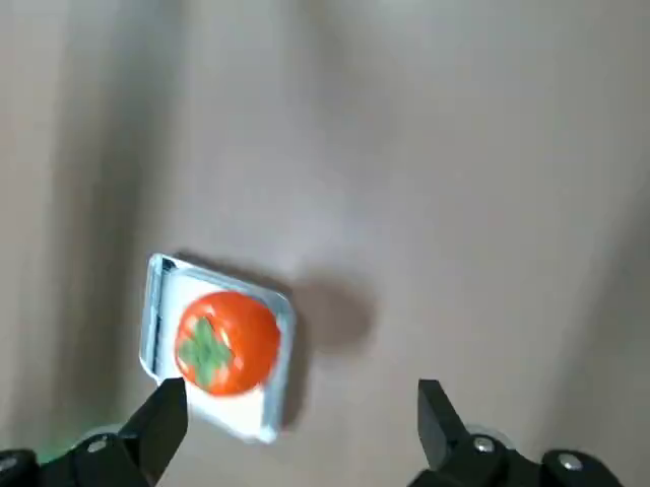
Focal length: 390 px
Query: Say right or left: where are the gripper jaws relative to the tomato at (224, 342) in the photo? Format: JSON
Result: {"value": "right"}
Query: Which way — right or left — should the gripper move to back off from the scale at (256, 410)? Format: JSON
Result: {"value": "right"}
